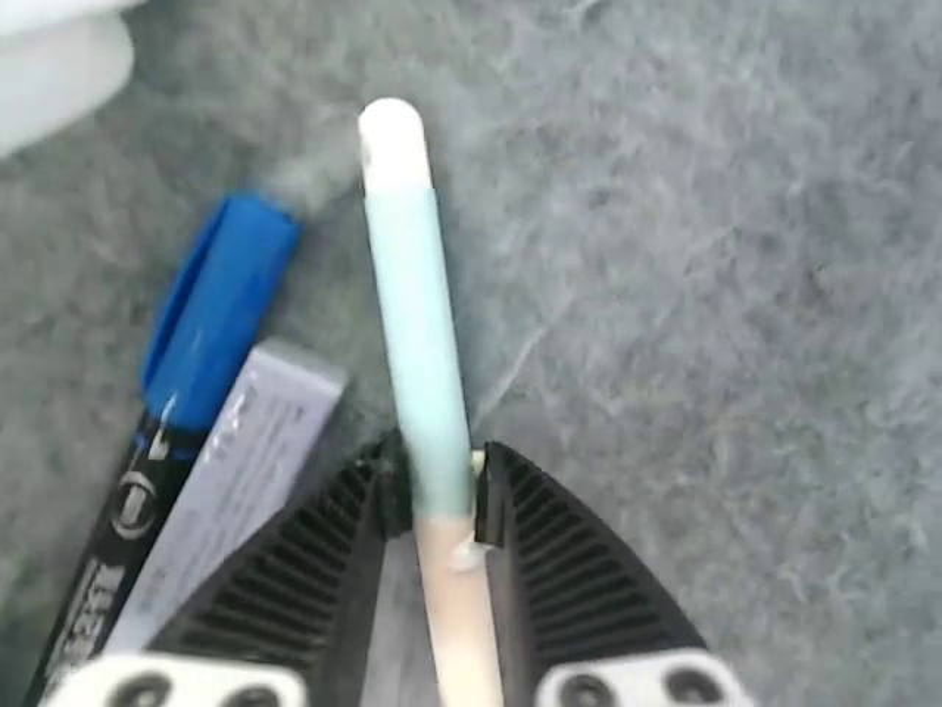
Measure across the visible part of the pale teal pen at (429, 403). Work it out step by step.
True size ≈ 1.2 cm
Opposite edges: (396, 408), (463, 399)
Size in the image = √((463 − 396)² + (408 − 399)²) = 68 px
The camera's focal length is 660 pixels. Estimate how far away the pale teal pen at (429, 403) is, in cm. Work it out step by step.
Depth = focal length × true size / size in the image = 660 × 1.2 / 68 = 11.6 cm
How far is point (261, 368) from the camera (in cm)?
10.5
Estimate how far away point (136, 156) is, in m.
0.113
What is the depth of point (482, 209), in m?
0.121
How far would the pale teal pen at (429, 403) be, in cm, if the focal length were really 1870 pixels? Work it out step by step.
Depth = focal length × true size / size in the image = 1870 × 1.2 / 68 = 33.0 cm
